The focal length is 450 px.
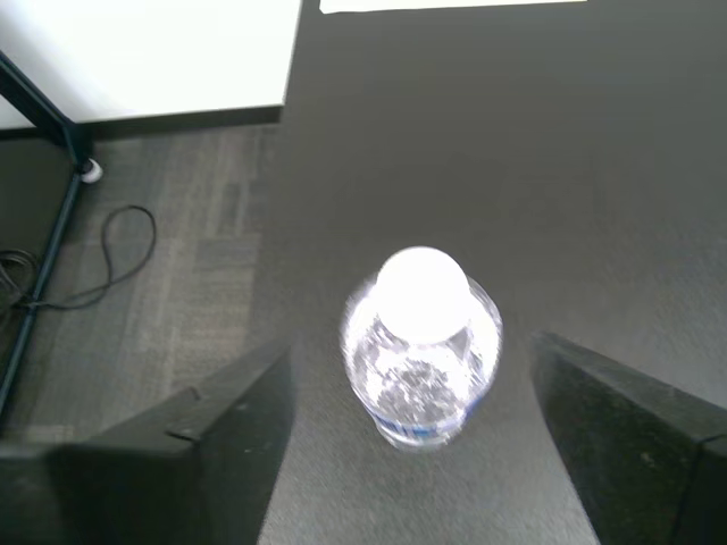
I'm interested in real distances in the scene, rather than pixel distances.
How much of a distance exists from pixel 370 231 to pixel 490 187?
0.109 m

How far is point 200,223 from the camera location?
144.0 centimetres

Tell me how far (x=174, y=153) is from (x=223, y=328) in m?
0.722

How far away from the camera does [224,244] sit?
1397 mm

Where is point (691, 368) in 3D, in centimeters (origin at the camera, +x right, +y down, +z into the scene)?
(21.7, 6.5, 30.0)

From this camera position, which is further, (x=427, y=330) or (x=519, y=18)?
(x=519, y=18)

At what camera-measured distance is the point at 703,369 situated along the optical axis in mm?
299

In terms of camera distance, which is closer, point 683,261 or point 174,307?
point 683,261

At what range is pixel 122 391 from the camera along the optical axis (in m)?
1.208

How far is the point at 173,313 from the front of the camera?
1302mm

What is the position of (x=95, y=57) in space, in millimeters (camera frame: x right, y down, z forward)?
(-850, -660, 1336)

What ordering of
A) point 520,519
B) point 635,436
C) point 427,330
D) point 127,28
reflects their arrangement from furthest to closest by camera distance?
point 127,28 → point 520,519 → point 427,330 → point 635,436

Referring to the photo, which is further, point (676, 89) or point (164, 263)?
point (164, 263)

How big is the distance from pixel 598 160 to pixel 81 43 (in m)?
1.517

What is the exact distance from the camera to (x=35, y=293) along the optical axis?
1.331 metres

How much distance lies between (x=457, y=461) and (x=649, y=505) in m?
0.238

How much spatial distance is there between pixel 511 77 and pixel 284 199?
25.2 centimetres

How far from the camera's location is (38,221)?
1417mm

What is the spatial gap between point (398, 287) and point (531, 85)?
0.371 meters

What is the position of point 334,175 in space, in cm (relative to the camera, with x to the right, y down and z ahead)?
(-3.6, -8.8, 39.7)

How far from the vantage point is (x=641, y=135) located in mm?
389

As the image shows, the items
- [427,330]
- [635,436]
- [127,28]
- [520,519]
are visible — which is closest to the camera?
[635,436]

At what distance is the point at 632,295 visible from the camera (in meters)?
0.326
